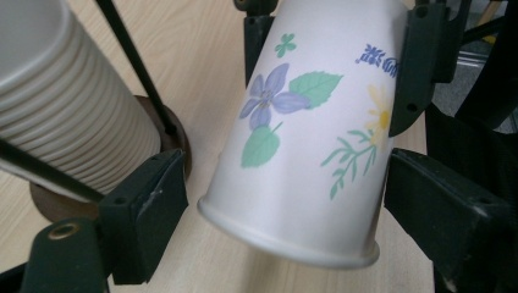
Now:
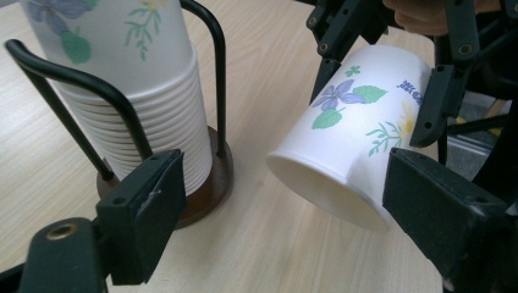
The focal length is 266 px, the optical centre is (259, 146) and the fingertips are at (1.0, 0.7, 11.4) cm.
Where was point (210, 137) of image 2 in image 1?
[146, 110]
